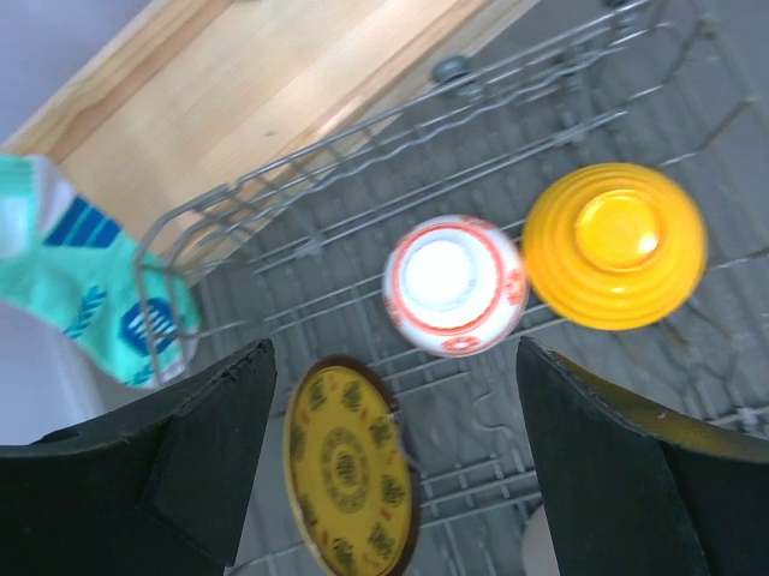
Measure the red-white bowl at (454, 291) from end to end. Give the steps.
Real size ~ 10.4 cm
Endpoints: (387, 308), (522, 263)
Size in the image = sqrt((522 - 387)**2 + (308 - 263)**2) = 142 px
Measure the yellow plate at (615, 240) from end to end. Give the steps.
Real size ~ 11.9 cm
Endpoints: (614, 163), (614, 329)
Size in the image = 329 - 163 = 166 px
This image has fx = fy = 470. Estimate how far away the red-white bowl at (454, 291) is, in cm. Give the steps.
Depth = focal length * real size / size in the image = 470 * 10.4 / 142 = 34.4 cm
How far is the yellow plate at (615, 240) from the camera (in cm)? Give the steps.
Depth = focal length * real size / size in the image = 470 * 11.9 / 166 = 33.7 cm
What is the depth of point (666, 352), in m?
0.340
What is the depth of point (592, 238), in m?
0.311
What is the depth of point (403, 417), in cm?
38.4
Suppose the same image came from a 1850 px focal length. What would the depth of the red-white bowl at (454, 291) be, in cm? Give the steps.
Depth = focal length * real size / size in the image = 1850 * 10.4 / 142 = 135.5 cm
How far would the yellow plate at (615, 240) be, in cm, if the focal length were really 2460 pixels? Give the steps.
Depth = focal length * real size / size in the image = 2460 * 11.9 / 166 = 176.3 cm
